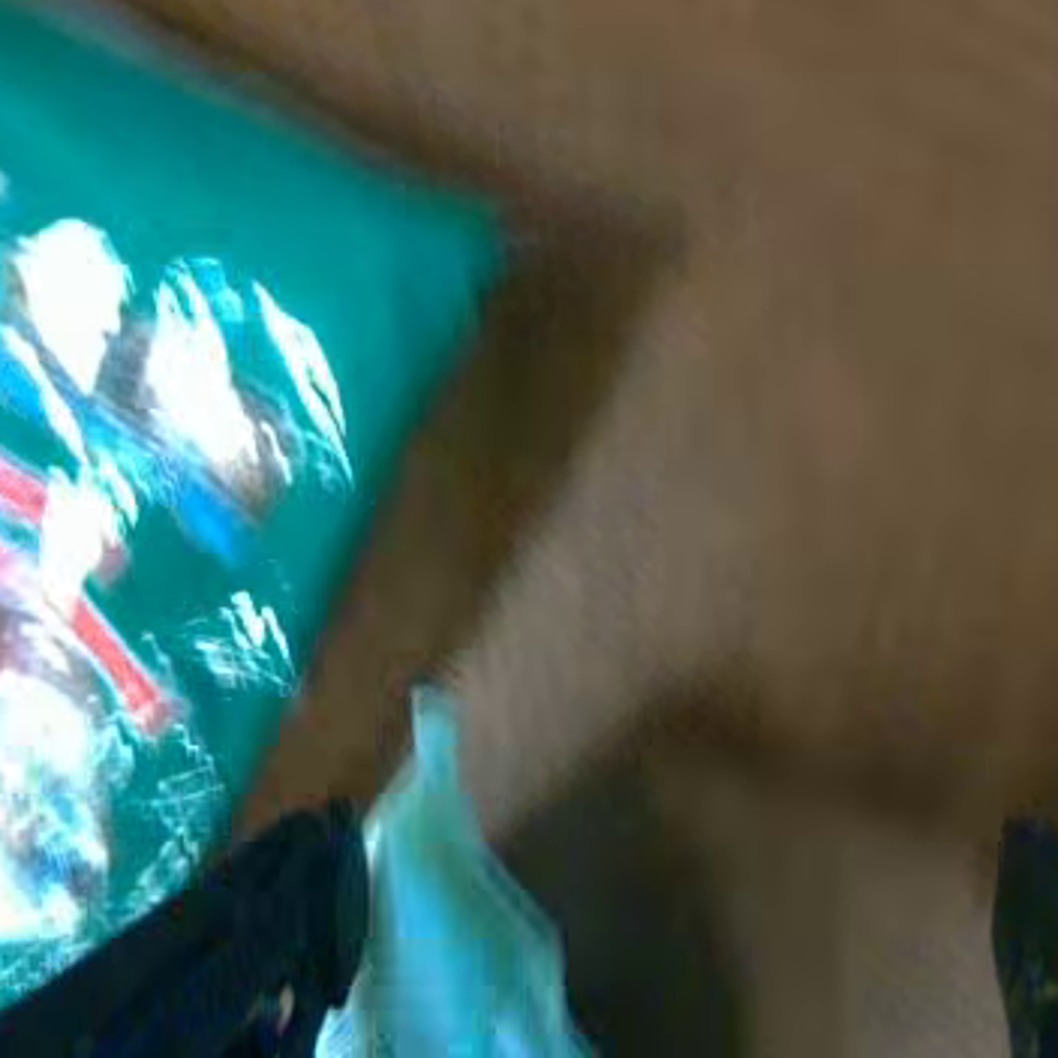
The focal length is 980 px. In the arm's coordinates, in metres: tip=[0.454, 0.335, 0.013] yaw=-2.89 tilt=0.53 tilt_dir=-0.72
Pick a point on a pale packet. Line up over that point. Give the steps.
Pale packet: at (467, 939)
Going straight down, the gripper lands at: (708, 812)
Gap right in the image ≈ -0.018 m
Gap up in the image ≈ -0.008 m
Image right, in the arm's axes = (cos(yaw), sin(yaw)) = (cos(-2.89), sin(-2.89)) = (-0.969, -0.249)
Image up, in the arm's axes = (-sin(yaw), cos(yaw)) = (0.249, -0.969)
Move = gap right × image right + gap up × image up = -0.018 × (-0.969, -0.249) + (-0.008) × (0.249, -0.969) = (0.015, 0.012) m
New position = tip + move = (0.454, 0.335) + (0.015, 0.012) = (0.469, 0.347) m
Distance to move = √(0.015² + 0.012²) = 0.019 m
Lined up before moving (within 0.02 m)? 0.019 < 0.02, so yes
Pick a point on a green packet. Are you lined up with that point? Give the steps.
Green packet: at (34, 488)
Going straight down, the gripper lands at: (708, 812)
Gap right in the image ≈ -0.084 m
Gap up in the image ≈ 0.038 m
Image right, in the arm's axes = (cos(yaw), sin(yaw)) = (cos(-2.89), sin(-2.89)) = (-0.969, -0.249)
Image up, in the arm's axes = (-sin(yaw), cos(yaw)) = (0.249, -0.969)
Move = gap right × image right + gap up × image up = -0.084 × (-0.969, -0.249) + 0.038 × (0.249, -0.969) = (0.091, -0.016) m
New position = tip + move = (0.454, 0.335) + (0.091, -0.016) = (0.545, 0.319) m
Distance to move = √(0.091² + (-0.016)²) = 0.092 m
Lined up (within 0.02 m)? 0.092 ≥ 0.02, so no
